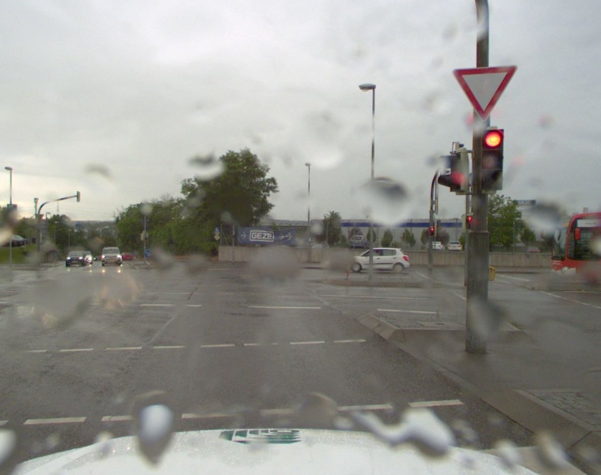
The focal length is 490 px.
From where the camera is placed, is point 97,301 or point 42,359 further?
point 97,301

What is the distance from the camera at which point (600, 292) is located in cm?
381

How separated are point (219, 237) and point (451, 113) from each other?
41845 mm

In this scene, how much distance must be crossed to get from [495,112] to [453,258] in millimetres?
29135

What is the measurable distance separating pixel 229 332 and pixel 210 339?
74cm

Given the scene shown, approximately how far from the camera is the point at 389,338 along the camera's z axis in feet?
26.0

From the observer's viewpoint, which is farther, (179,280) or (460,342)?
(179,280)

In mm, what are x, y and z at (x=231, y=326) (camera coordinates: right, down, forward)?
(-1327, 1636, 9117)

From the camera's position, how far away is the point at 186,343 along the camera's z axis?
7450mm

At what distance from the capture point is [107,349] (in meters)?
6.98

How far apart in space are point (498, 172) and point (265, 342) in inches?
161

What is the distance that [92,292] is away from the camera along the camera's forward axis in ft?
55.0

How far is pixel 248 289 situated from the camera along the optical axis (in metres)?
17.0

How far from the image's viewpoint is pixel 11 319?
986 centimetres

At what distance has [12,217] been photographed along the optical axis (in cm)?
3735

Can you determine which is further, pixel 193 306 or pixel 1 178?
pixel 1 178

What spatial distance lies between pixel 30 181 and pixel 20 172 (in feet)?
3.35

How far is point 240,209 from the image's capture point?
161 ft

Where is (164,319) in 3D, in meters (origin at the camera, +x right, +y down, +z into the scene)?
(-2.87, 1.69, 10.02)

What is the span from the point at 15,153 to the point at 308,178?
23.5 m

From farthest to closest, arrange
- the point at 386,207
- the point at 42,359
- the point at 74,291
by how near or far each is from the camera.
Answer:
1. the point at 386,207
2. the point at 74,291
3. the point at 42,359

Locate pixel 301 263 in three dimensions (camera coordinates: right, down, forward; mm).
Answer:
(-139, 1985, 38290)

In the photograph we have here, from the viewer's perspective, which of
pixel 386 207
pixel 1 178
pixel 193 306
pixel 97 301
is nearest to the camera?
pixel 193 306
